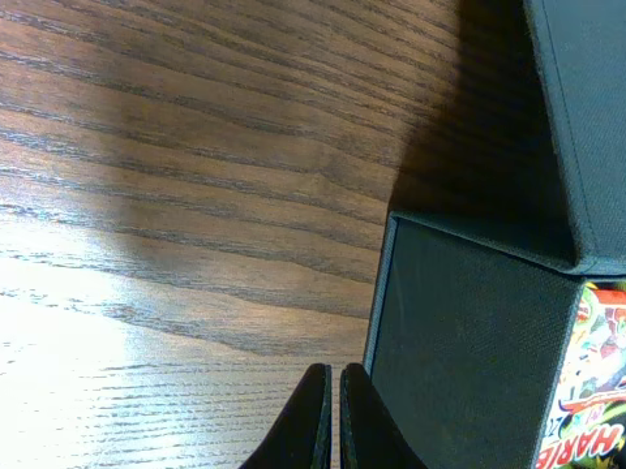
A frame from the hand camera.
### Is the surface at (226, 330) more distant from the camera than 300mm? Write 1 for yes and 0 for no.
0

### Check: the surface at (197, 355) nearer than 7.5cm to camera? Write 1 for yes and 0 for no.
0

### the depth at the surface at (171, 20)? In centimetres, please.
12.4cm.

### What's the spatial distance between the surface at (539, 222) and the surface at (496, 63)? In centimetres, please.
7.0cm.

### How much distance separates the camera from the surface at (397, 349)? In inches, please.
6.4in.

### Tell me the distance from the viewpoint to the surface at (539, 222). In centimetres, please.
18.1cm.

